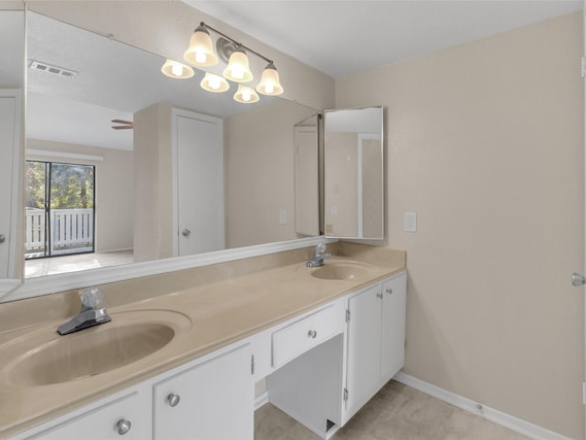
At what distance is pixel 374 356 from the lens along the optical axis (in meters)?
1.76

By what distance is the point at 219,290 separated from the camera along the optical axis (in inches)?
58.0

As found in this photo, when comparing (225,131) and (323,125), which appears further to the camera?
(323,125)

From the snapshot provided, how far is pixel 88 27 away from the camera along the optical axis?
1161 millimetres

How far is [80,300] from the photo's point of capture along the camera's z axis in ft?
3.65

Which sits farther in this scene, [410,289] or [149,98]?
[410,289]

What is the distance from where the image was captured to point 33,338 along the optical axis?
0.95 meters

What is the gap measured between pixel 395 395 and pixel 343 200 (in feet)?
4.48

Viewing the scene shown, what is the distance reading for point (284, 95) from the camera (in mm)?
1944

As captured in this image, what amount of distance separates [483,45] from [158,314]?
221 centimetres

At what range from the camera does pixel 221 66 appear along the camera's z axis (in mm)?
1590

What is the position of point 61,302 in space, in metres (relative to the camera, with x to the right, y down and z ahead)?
(-0.86, 0.31, 1.10)

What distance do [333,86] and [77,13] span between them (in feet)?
5.47

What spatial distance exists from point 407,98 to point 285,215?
114cm

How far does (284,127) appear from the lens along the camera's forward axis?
1.98m

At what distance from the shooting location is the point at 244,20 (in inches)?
61.3

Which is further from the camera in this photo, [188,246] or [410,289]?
[410,289]

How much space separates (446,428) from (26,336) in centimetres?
204

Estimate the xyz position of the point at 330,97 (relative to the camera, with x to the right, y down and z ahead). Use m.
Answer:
(0.29, -0.95, 2.30)

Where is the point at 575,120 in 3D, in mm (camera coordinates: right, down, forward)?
(1390, -492, 1478)

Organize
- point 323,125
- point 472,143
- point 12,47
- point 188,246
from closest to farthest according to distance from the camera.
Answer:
point 12,47
point 188,246
point 472,143
point 323,125

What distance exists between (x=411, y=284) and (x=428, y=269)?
167mm

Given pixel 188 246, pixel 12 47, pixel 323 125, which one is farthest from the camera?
pixel 323 125
